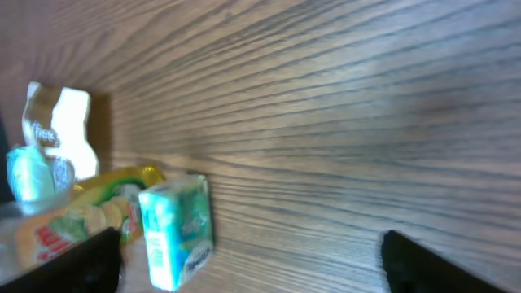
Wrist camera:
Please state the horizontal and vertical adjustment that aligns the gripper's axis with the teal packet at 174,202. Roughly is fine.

Left 0.06 m, down 0.04 m.

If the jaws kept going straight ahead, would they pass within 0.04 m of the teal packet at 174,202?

No.

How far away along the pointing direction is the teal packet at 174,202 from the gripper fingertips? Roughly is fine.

0.08 m.

